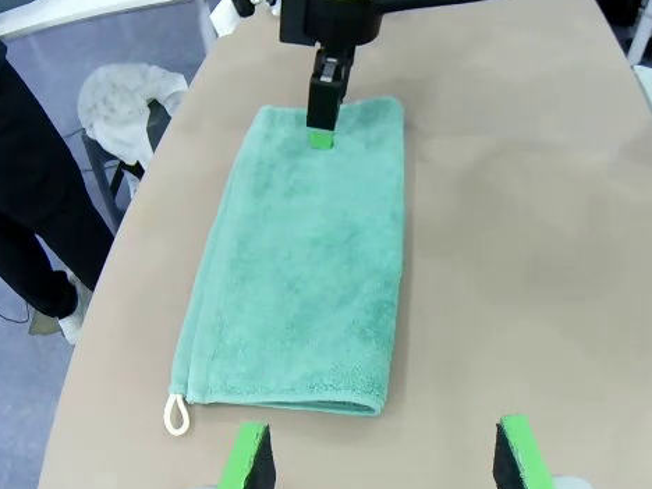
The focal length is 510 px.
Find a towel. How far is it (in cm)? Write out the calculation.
Position in the image: (304, 273)
Opposite edges: (206, 243), (403, 267)
Size in pixels = √((403 - 206)² + (267 - 243)²) = 198 px
Actual size ≈ 18.3 cm
Distance = focal length · actual size / size in pixels = 510 · 18.3 / 198 = 47.1 cm
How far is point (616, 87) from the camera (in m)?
0.59
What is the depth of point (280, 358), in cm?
39.4
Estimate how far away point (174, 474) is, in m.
0.35
